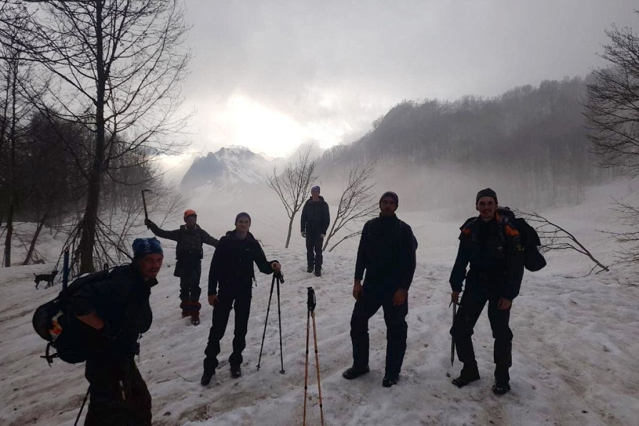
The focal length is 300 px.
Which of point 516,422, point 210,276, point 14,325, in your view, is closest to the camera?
point 516,422

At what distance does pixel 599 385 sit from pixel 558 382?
0.49 m

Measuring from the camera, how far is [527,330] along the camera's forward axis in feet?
17.6

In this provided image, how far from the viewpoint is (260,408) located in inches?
138

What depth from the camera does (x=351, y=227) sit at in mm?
43031

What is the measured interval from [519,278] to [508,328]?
65 cm

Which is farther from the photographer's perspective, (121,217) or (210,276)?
(121,217)

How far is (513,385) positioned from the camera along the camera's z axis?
3.68m

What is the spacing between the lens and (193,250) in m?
6.27

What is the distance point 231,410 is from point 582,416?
12.8 ft

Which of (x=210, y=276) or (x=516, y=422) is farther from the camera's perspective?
(x=210, y=276)

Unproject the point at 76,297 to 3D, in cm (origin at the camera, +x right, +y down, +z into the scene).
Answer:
(-186, 65, 226)

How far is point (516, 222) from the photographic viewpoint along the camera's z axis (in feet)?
11.5

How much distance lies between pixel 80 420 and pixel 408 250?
448cm

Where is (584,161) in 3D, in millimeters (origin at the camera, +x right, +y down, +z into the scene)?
(46956, -9184, 52438)

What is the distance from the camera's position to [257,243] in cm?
449

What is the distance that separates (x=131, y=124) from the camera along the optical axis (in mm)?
9367

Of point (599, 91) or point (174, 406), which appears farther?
point (599, 91)

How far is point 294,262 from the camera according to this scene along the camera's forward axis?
10.7 m

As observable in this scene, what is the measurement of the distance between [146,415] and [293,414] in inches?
59.3

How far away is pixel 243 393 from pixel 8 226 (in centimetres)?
2058

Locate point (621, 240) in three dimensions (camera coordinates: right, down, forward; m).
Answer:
(9.14, 0.83, 8.98)

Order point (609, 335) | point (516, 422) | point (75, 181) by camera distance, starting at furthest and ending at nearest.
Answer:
point (75, 181), point (609, 335), point (516, 422)
